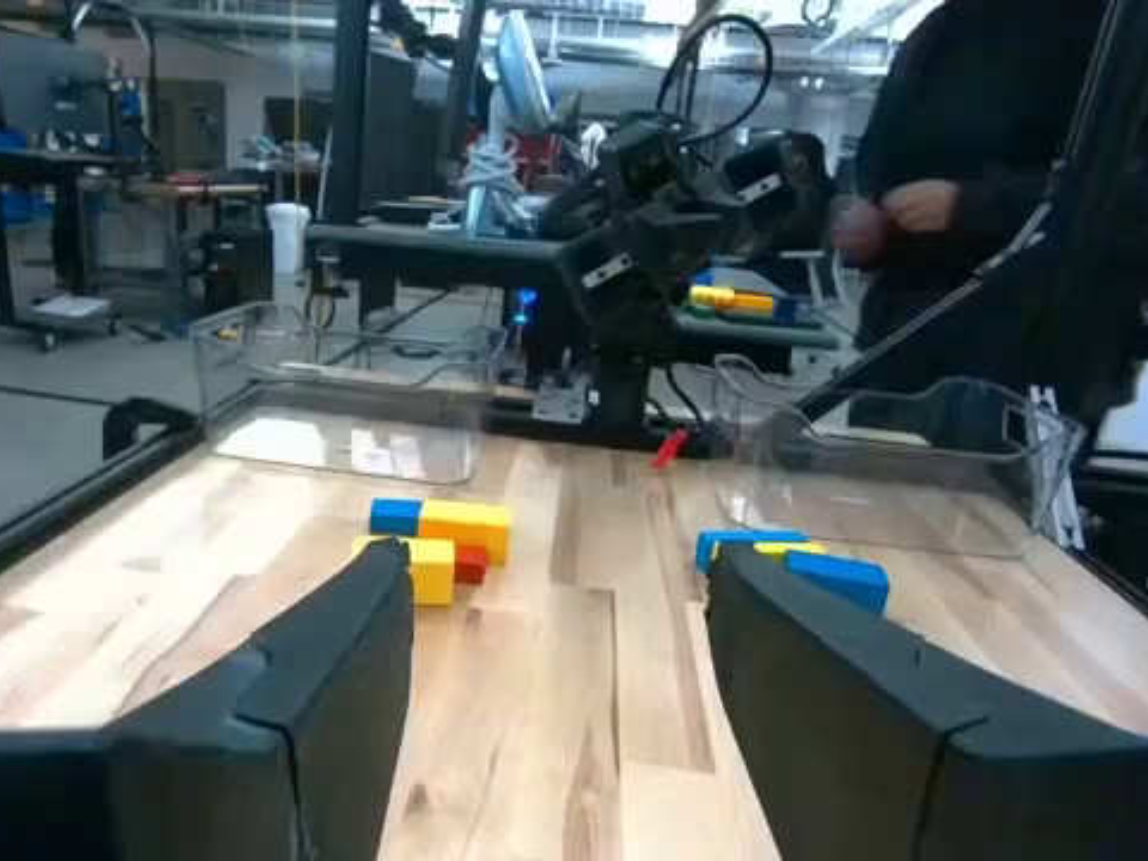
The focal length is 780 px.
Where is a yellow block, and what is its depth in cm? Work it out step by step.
Pixel: (472, 524)
Opposite edges: (419, 525), (507, 536)
Apparent size = sqrt((507 - 419)**2 + (536 - 525)**2) = 89 px
True size ~ 5.8 cm
Depth = focal length * true size / apparent size = 780 * 5.8 / 89 = 50.8 cm
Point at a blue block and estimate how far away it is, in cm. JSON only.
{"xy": [850, 577], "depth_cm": 48.3}
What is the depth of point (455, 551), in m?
0.465
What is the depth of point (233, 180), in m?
4.984
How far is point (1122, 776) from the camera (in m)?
0.043
